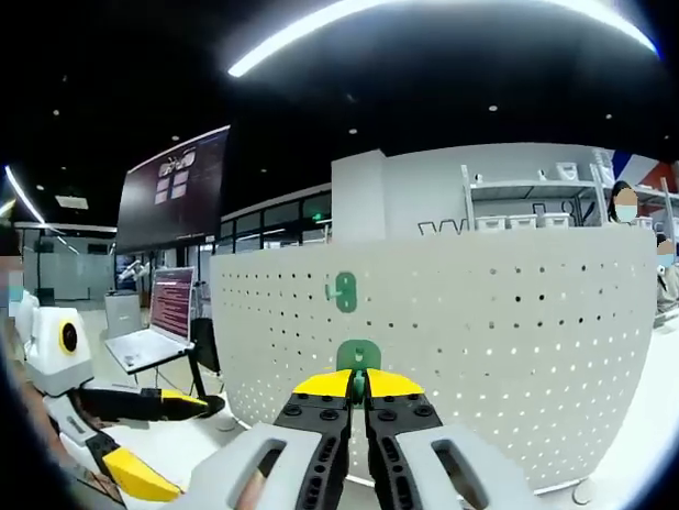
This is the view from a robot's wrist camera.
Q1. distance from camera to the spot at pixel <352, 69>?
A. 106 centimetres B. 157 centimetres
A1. B

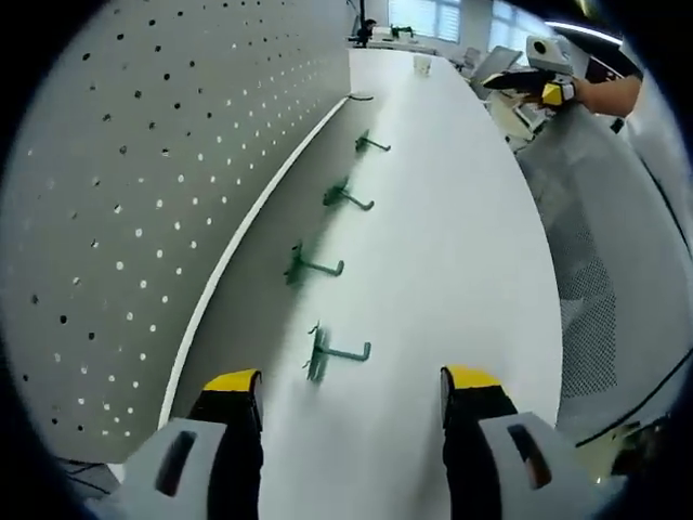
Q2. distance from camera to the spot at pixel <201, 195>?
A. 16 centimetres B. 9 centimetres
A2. A

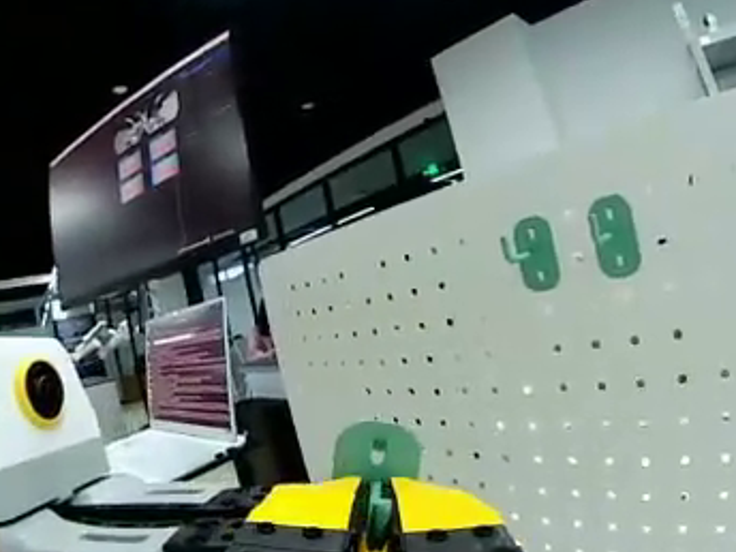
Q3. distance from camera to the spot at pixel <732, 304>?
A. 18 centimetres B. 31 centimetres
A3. A

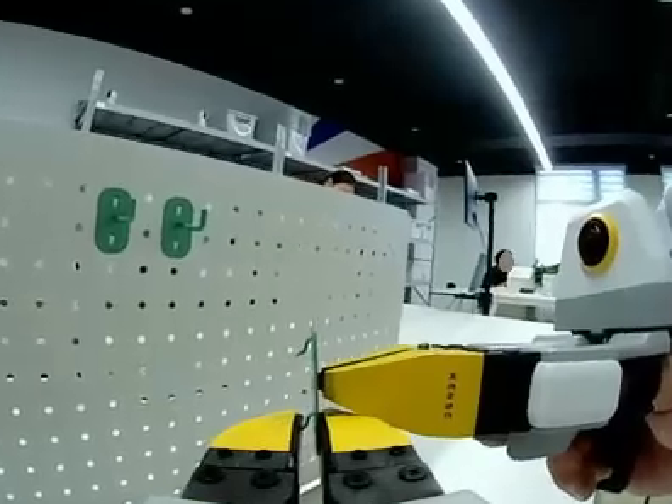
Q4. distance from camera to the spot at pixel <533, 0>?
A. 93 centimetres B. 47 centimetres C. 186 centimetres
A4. C

